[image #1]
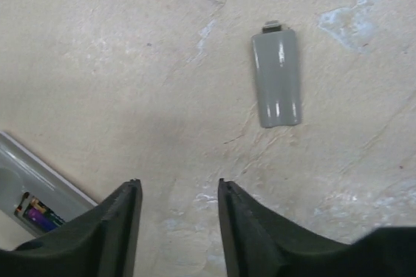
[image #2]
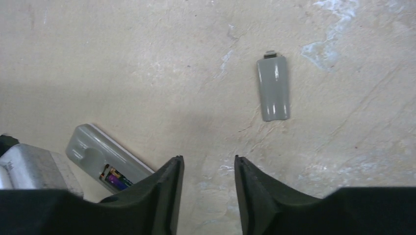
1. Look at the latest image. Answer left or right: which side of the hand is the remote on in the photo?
left
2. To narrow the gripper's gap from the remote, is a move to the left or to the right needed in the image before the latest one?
left
